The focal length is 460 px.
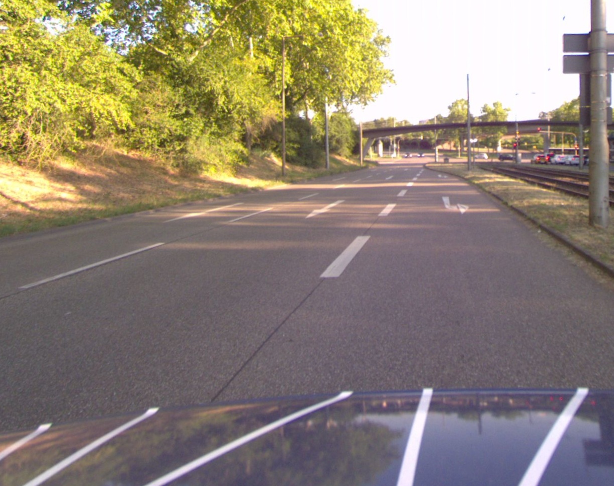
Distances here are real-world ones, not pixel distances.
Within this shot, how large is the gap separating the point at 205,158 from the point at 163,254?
17595 millimetres

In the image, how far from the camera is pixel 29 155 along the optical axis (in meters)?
17.0

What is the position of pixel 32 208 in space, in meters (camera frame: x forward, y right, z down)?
(15.85, -7.57, -1.19)

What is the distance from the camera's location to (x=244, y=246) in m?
9.74

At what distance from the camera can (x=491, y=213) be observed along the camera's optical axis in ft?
38.1

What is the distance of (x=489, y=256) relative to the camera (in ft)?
23.1

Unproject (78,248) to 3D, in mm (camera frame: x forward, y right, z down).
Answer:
(11091, -4430, -29)

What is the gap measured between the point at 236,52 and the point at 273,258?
2271 centimetres

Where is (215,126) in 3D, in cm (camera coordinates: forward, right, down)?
(2694, -478, -652)

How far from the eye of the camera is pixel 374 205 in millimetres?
15481

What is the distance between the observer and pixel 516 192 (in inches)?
591

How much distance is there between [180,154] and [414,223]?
58.4ft

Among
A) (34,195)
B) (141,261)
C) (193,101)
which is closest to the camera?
(141,261)

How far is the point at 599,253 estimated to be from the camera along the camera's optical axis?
599 cm

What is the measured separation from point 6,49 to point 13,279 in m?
11.8

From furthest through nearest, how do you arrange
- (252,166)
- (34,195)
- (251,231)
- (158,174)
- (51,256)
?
(252,166), (158,174), (34,195), (251,231), (51,256)

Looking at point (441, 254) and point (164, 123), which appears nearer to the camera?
point (441, 254)

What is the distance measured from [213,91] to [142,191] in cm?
859

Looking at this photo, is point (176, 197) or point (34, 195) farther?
point (176, 197)

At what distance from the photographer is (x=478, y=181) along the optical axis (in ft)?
73.5

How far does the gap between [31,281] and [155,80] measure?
24545 millimetres

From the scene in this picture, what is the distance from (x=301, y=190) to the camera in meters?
24.8

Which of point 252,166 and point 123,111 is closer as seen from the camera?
point 123,111
